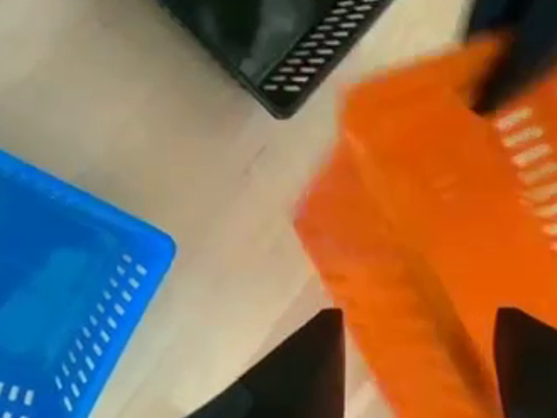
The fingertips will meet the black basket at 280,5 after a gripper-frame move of 2.3 inches to the left, 3.1 inches up and 9.8 inches forward.
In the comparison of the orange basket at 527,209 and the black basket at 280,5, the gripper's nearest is the orange basket.
